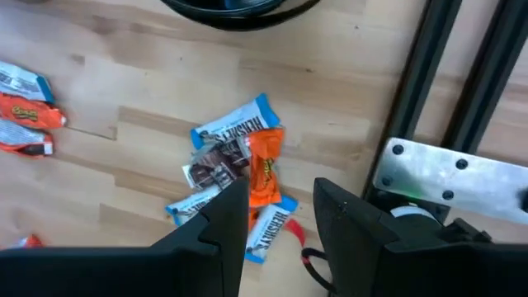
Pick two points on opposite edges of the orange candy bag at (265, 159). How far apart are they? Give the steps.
Actual span ≈ 7.7 cm
Edges: (265, 129), (267, 204)
Apparent span = √((267 - 265)² + (204 - 129)²) = 75 px
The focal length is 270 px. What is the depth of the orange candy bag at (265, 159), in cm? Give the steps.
Depth = focal length × actual span / apparent span = 270 × 7.7 / 75 = 27.7 cm
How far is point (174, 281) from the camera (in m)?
0.037
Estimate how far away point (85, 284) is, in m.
0.036
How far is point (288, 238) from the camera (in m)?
0.306
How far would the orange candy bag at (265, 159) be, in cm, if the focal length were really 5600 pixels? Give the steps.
Depth = focal length × actual span / apparent span = 5600 × 7.7 / 75 = 574.9 cm
